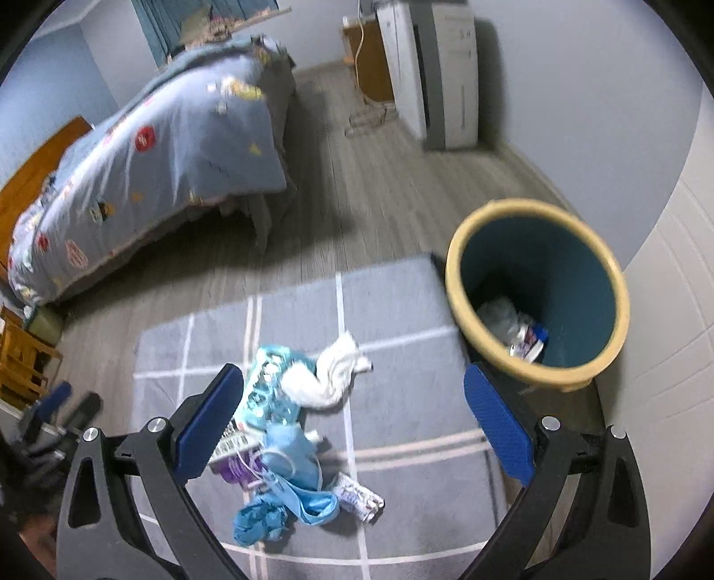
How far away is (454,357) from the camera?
0.894ft

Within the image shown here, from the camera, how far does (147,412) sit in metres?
0.313

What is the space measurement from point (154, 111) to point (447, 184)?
0.884 meters

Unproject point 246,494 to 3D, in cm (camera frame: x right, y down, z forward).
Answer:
(-12.3, 23.3, 23.5)

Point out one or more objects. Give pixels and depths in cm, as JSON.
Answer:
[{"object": "trash bin", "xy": [535, 290], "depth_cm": 42.5}, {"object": "soft tissue wad", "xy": [330, 379], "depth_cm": 28.1}]

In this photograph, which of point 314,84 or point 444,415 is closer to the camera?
point 444,415

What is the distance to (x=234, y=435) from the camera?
0.260 metres

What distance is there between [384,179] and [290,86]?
137.0cm

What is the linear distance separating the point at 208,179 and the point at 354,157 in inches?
22.98

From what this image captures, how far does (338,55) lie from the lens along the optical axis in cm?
214.7

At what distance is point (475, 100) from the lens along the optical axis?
2.342 feet

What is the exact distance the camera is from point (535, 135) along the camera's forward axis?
576mm

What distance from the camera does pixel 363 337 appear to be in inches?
12.29

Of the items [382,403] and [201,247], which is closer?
[382,403]

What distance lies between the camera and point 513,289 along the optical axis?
45.0 cm

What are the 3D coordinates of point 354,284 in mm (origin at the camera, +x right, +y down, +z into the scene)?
(0, -10, 352)

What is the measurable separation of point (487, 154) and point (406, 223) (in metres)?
0.491

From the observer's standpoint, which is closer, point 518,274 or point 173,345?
point 173,345
